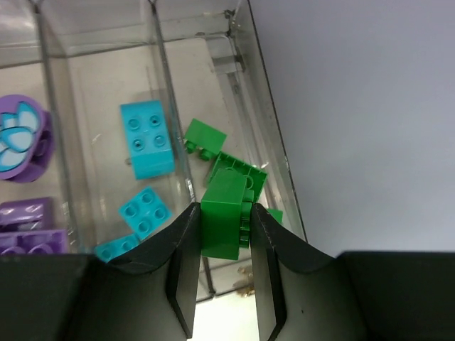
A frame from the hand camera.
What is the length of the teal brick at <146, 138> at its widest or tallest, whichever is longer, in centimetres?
about 5.9 cm
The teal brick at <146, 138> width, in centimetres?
about 3.2 cm
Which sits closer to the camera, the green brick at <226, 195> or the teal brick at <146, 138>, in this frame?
the green brick
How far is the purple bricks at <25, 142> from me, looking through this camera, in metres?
about 0.198 m
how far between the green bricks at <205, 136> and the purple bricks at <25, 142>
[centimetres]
about 13.1 cm
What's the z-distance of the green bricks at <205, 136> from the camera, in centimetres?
about 23.2 cm
